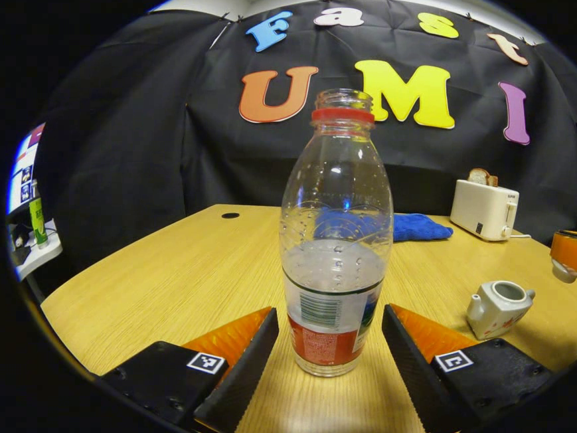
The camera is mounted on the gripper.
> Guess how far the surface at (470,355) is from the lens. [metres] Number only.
0.044
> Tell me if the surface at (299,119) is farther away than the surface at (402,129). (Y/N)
Y
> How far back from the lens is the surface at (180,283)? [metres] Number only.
0.274
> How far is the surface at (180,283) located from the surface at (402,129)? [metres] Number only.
0.706
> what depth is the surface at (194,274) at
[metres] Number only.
0.301
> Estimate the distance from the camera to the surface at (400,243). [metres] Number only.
0.383
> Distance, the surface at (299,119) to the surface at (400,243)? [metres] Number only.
0.533
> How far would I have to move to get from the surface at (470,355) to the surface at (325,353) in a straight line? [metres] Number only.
0.092
